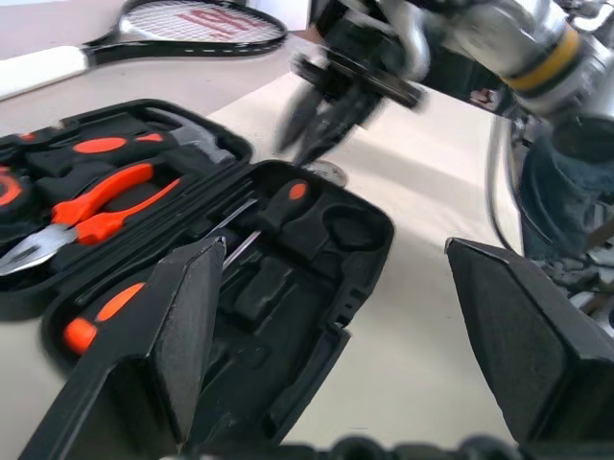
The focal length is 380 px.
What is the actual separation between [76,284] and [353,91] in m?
0.211

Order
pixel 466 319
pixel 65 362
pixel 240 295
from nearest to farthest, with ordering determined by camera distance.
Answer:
pixel 466 319 → pixel 65 362 → pixel 240 295

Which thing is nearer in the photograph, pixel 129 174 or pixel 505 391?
pixel 505 391

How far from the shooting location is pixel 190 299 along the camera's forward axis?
7.4 centimetres

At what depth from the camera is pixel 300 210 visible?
309mm

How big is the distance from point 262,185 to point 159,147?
91 millimetres

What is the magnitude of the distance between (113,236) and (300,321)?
0.422 feet

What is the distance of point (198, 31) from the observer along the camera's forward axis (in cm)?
58.5

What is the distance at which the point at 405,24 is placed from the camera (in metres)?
0.244

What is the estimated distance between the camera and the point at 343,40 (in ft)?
0.849

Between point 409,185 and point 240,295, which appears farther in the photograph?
point 409,185

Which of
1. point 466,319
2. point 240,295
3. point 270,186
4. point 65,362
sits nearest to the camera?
point 466,319

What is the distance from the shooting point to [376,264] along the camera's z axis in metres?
0.282

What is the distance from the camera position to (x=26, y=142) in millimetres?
278

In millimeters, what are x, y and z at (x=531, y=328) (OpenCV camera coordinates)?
(41, 18, 67)

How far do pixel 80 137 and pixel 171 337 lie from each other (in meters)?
0.303

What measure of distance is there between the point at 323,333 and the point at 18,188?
0.218 meters

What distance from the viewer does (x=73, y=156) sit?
0.281 meters

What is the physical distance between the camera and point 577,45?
271mm

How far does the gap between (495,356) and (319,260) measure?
0.204 metres

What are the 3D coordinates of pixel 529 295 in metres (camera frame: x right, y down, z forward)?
(0.041, 0.012, 0.070)

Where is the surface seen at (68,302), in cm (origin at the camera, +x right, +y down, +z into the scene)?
(-12.6, 3.8, 19.9)

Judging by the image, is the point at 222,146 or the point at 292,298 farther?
the point at 222,146
